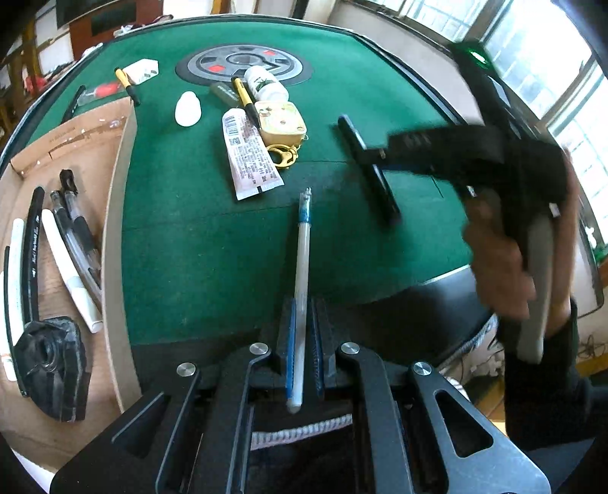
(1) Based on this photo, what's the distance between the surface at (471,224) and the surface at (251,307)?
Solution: 6.1 inches
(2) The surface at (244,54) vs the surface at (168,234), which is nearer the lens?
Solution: the surface at (168,234)
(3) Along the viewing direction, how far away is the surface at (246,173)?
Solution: 6.8 inches
